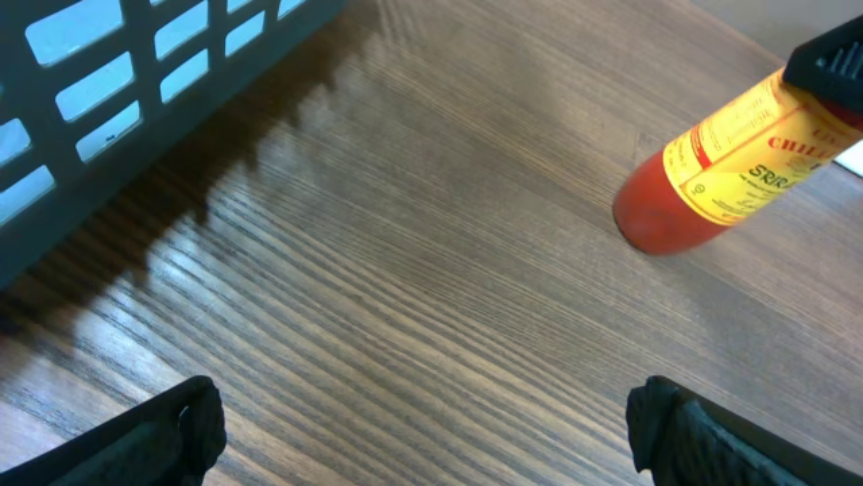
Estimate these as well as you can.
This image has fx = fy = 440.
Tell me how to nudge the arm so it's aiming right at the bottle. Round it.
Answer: 15 cm to the right / 2 cm up
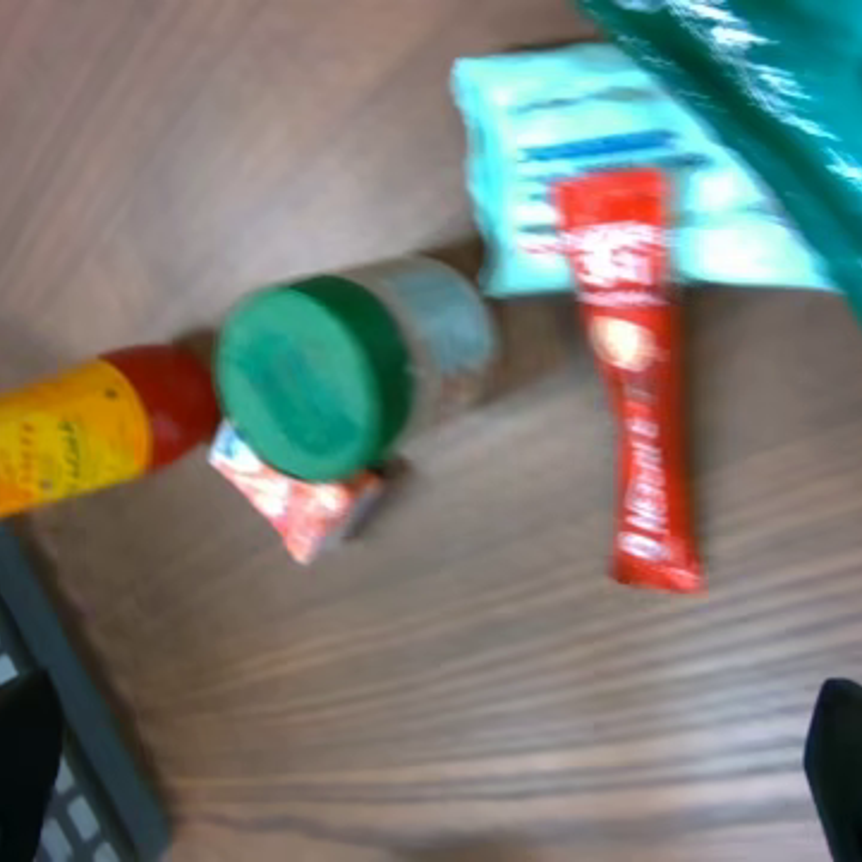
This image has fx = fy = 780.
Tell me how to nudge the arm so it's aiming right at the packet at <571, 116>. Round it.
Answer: 4 cm to the right / 6 cm up
